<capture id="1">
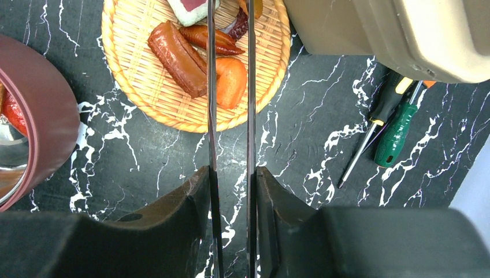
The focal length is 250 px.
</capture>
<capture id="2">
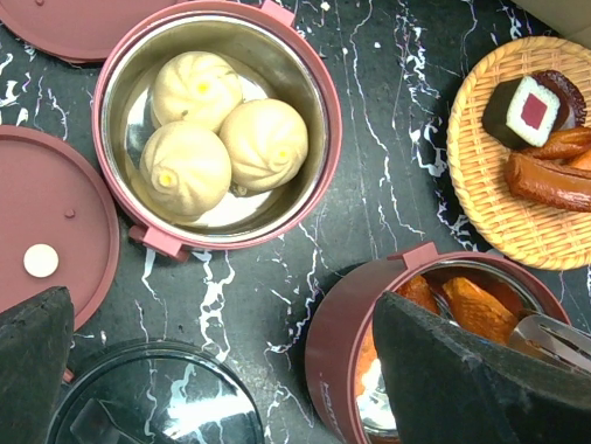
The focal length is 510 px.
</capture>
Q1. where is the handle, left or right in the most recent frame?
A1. left

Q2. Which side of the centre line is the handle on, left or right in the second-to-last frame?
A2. right

